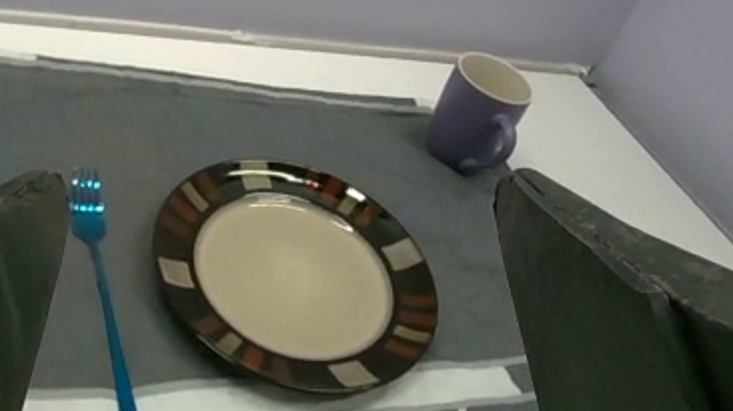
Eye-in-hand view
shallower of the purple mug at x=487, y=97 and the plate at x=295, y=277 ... The plate.
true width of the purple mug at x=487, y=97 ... 7.6 cm.
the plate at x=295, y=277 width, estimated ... 22.0 cm.
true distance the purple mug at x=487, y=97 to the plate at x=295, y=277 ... 26.1 cm.
